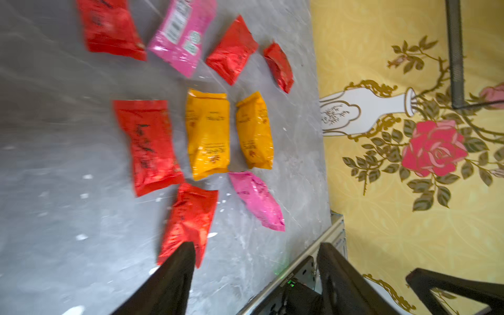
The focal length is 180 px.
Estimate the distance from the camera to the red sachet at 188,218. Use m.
Around 0.217 m
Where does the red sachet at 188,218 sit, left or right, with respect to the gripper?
Left
